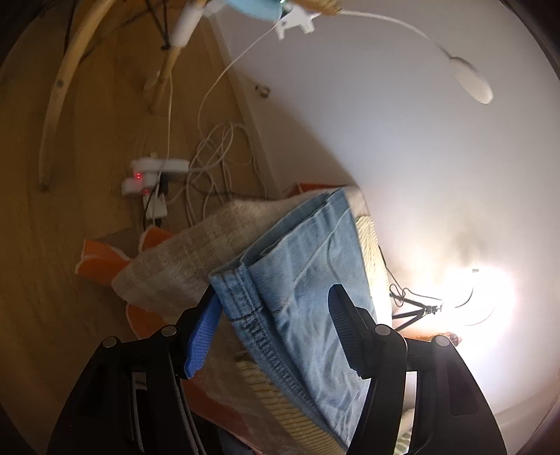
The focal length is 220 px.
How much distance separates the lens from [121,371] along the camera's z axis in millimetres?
49

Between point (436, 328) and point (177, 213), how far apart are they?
3.325 feet

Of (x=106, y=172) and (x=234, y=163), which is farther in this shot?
(x=234, y=163)

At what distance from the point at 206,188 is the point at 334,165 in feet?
1.409

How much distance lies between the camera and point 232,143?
0.683 metres

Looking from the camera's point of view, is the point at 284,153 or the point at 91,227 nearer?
the point at 91,227

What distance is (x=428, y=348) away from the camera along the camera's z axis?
0.061m

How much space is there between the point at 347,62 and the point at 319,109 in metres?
0.216

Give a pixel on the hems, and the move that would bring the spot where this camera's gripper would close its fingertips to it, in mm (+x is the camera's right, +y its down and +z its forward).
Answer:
[242, 290], offset (-17, -6, -28)

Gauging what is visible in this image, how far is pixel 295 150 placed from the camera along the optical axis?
0.745 meters

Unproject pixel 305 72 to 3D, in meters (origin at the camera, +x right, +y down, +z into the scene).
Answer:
(0.106, -0.580, 0.625)

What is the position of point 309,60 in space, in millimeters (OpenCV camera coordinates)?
(119, -629, 600)

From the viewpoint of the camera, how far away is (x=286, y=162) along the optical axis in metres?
0.776

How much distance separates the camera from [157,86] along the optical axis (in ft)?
1.231

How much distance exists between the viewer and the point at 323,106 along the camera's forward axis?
0.644m

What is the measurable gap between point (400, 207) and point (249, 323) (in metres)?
0.688

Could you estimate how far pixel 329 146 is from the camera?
685 mm

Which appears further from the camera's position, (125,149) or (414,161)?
(414,161)
